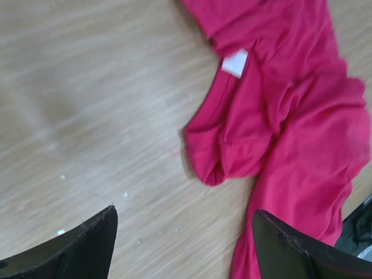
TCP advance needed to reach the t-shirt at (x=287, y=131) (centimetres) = 17.0
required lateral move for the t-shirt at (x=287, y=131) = right
